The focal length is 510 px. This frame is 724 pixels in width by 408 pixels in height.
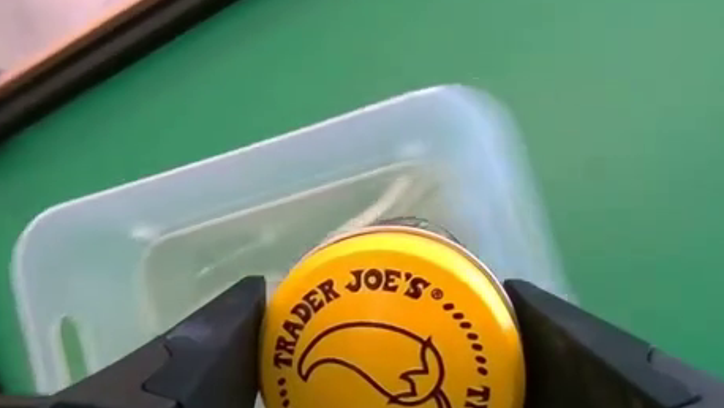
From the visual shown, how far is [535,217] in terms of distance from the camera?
10.35 inches

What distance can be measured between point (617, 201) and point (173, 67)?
243mm

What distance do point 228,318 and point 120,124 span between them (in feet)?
0.752

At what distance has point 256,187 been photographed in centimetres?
26.8

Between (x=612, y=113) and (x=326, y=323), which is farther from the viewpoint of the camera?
(x=612, y=113)

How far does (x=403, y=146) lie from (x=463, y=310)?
0.193 metres

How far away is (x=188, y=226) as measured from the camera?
0.267 m

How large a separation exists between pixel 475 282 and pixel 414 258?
1.0cm

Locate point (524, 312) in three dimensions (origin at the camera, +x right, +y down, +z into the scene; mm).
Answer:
(28, 19, 92)

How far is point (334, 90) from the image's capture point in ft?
0.894

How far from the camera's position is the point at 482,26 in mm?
275

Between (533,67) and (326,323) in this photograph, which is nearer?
(326,323)

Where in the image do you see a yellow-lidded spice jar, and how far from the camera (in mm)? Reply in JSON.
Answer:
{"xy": [392, 362], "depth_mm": 82}

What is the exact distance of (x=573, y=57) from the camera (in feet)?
0.892

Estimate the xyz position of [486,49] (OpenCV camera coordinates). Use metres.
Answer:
(0.064, -0.080, 0.273)

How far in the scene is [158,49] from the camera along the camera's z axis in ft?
0.909

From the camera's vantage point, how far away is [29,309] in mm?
260
